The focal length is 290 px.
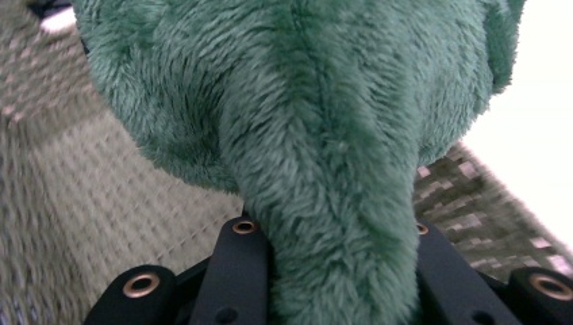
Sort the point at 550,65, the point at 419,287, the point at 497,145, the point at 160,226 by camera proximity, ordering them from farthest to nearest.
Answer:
1. the point at 550,65
2. the point at 497,145
3. the point at 160,226
4. the point at 419,287

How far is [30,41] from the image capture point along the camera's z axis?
0.791ft

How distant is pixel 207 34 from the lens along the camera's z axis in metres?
0.066

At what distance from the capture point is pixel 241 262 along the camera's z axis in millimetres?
67

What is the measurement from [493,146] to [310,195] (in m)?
0.288

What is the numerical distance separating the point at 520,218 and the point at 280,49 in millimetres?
160

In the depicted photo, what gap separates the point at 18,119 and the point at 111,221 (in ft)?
0.481

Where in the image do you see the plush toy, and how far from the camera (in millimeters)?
[325,136], 64 millimeters

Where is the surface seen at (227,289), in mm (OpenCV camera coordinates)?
(-12, 25, 59)

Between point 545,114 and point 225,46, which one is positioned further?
point 545,114

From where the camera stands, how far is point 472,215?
0.177 m

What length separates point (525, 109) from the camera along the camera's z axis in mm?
291

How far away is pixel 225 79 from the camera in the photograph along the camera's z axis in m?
0.068

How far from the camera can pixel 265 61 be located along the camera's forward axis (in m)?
0.064

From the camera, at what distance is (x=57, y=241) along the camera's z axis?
0.244 metres

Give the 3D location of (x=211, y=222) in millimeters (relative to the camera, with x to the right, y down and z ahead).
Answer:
(-65, 51, 252)

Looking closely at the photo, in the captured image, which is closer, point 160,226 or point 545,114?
point 160,226
